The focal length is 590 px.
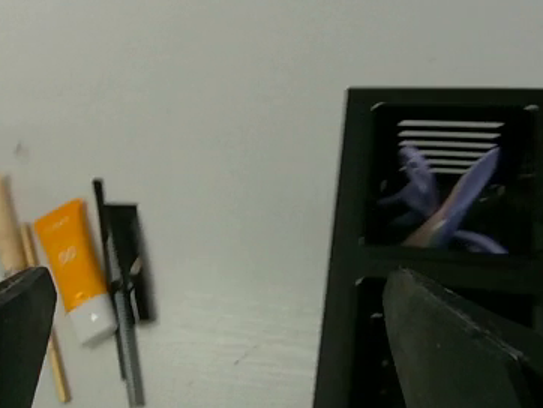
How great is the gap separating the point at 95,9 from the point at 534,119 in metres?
0.41

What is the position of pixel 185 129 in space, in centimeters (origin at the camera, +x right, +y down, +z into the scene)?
(-7.1, -6.1, 47.9)

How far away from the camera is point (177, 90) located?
49.2cm

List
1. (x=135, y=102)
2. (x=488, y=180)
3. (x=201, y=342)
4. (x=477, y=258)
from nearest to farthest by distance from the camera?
(x=477, y=258) → (x=488, y=180) → (x=201, y=342) → (x=135, y=102)

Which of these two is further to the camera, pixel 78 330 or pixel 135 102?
pixel 135 102

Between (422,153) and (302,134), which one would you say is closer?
(422,153)

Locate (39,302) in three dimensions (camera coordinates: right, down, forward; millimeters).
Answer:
(-54, 23, 134)

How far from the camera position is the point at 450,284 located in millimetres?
273

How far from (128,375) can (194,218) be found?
4.91 inches

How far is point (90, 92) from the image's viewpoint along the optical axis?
0.51 metres

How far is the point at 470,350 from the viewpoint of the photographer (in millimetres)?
99

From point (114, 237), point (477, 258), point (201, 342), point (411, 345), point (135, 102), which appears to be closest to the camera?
point (411, 345)

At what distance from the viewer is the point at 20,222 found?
0.48m

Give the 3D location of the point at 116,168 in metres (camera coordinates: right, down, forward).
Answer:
(-0.129, -0.029, 0.480)

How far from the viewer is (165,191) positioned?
46.3 centimetres

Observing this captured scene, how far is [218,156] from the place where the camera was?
1.524ft

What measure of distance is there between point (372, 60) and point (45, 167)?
0.28 metres

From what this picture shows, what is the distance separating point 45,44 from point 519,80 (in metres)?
0.41

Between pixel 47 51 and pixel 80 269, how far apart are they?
0.23 meters

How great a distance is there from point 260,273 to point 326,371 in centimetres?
16.1

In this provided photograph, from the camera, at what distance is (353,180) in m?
0.30

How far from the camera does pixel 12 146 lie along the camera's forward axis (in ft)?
1.67

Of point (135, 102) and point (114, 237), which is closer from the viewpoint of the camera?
point (114, 237)
